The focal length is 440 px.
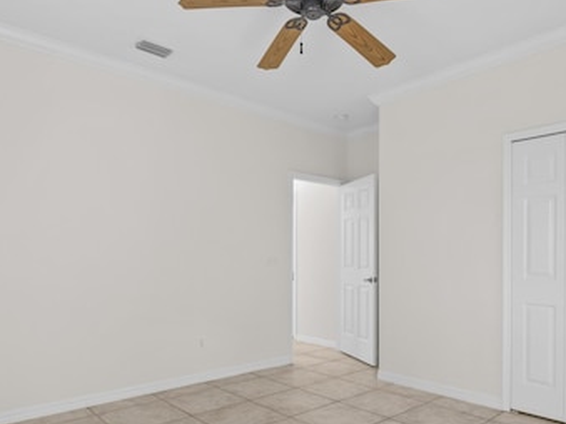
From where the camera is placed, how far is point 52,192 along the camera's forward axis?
378cm

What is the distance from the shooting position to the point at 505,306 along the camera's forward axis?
3.52 m

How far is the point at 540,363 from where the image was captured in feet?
10.8

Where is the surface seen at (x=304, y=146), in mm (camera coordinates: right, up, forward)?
(296, 801, 5633)

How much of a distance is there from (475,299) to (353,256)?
1.97m

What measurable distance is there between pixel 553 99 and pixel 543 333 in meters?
1.84

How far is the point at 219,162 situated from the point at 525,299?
3.22 metres

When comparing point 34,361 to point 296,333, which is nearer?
point 34,361

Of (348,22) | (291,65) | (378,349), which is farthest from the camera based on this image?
(378,349)

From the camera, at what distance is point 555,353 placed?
3.24 meters

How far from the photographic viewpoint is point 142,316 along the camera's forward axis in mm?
4168

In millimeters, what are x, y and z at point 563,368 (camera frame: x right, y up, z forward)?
(2164, -1204, 3173)

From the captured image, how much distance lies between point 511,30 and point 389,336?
115 inches

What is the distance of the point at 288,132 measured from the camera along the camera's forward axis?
5475 millimetres

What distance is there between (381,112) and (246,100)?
4.85 feet

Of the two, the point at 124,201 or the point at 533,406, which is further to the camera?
the point at 124,201

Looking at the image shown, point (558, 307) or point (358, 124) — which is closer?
point (558, 307)

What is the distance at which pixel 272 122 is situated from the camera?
17.5 feet

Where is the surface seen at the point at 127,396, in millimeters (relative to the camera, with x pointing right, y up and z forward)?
(-1392, -1685, 3999)

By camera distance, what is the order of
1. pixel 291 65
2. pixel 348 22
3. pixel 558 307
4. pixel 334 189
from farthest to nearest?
1. pixel 334 189
2. pixel 291 65
3. pixel 558 307
4. pixel 348 22

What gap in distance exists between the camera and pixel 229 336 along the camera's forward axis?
186 inches

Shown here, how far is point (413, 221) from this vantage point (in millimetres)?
4330

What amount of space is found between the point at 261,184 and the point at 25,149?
230 centimetres
